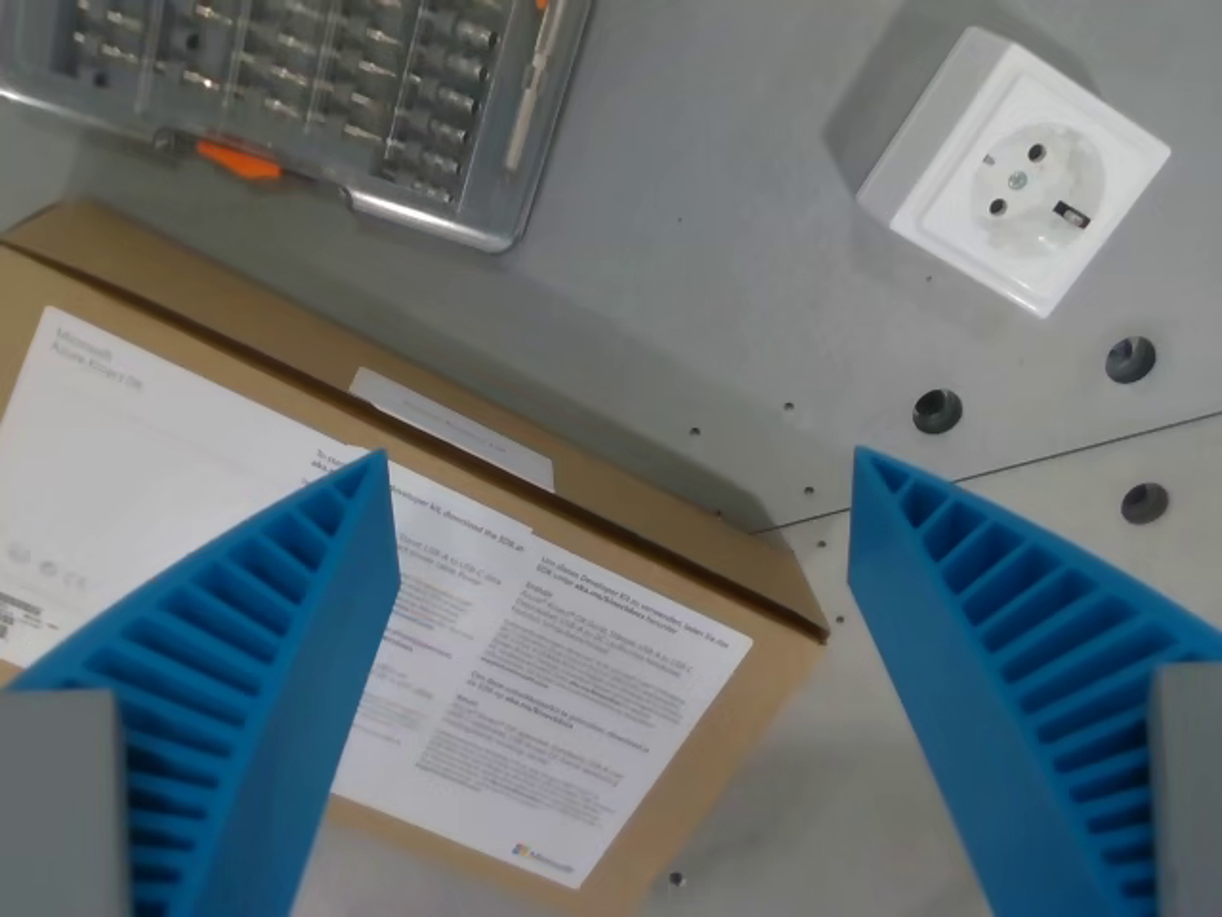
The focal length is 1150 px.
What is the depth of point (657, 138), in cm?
38.8
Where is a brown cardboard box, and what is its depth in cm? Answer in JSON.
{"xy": [111, 276], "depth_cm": 35.0}
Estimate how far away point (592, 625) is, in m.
0.399
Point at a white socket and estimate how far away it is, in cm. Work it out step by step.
Position in the image: (1012, 172)
Endpoints: (913, 109), (1106, 239)
Apparent span = √((1106 − 913)² + (239 − 109)²) = 233 px
True span ≈ 7.4 cm
Depth = focal length × true span / apparent span = 1150 × 7.4 / 233 = 36.5 cm
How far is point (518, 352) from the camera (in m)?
0.420
